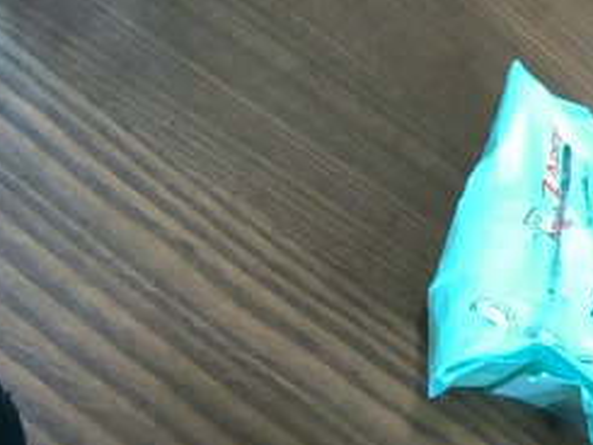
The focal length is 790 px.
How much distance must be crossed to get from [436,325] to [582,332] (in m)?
0.04

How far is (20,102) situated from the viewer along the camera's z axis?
20.7 centimetres

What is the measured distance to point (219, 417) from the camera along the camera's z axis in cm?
19.9

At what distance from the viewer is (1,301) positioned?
7.55 inches

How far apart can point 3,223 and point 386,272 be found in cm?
9.7

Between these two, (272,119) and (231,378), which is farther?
(272,119)

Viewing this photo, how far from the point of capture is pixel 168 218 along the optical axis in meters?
0.21

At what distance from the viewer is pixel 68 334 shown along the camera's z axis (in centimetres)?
19.4

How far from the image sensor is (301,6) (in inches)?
9.77

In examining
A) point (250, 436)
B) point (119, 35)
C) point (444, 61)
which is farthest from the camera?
point (444, 61)

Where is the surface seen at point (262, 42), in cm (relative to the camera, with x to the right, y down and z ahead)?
(-1.0, -5.4, 23.8)

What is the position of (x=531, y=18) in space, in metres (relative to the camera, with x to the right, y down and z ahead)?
(0.089, -0.078, 0.286)

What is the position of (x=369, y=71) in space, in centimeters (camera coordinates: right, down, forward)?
(2.3, -4.8, 24.9)

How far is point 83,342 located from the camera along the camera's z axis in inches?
7.67

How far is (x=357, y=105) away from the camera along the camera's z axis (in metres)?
0.24

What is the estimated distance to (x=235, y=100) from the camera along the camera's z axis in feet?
0.75

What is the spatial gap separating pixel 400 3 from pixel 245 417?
5.68 inches

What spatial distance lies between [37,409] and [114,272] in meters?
0.10

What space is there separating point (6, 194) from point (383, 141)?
4.07 inches

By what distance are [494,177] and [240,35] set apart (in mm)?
86

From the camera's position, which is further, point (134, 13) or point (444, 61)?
point (444, 61)

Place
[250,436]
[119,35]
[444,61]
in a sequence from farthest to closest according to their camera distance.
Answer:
1. [444,61]
2. [119,35]
3. [250,436]

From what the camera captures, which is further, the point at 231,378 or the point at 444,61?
the point at 444,61
